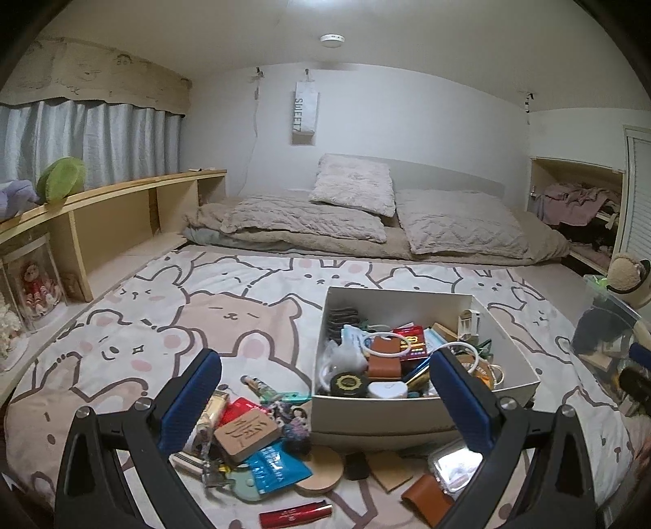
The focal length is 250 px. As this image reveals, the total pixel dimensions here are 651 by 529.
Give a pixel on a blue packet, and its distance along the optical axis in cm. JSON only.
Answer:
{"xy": [276, 467], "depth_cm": 22.4}

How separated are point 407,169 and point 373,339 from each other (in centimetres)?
115.6

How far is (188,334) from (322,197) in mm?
809

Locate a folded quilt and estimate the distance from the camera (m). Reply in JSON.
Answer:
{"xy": [366, 219], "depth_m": 1.038}

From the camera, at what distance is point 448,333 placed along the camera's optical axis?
0.43m

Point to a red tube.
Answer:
(294, 514)

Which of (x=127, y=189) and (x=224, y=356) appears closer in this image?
(x=224, y=356)

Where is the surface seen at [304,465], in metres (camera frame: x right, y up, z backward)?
(-0.022, -0.221, -0.237)

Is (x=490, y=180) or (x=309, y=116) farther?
(x=490, y=180)

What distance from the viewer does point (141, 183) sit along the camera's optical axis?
61.4cm

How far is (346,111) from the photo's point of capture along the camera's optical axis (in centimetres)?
112.3

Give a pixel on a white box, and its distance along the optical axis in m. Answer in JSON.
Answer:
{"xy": [407, 411], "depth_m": 0.234}

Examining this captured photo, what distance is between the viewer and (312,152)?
1.23 metres

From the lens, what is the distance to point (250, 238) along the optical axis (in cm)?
94.6

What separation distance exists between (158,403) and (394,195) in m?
1.22

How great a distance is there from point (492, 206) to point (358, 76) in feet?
3.29

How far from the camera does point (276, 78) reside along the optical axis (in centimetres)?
103.8

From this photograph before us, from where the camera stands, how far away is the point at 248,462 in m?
0.23

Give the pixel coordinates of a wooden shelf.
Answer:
(101, 219)

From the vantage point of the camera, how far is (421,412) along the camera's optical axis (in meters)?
0.23

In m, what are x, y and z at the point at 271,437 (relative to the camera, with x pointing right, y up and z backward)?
(-0.063, -0.193, -0.257)

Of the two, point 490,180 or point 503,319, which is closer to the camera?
point 503,319

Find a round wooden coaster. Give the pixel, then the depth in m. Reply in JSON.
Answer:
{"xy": [320, 470], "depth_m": 0.235}
